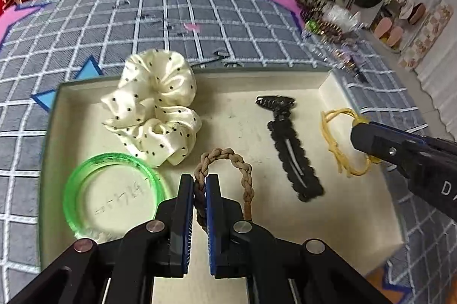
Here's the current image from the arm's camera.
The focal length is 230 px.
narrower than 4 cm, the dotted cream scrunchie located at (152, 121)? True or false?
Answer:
False.
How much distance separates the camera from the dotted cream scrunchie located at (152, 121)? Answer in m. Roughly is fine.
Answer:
0.16 m.
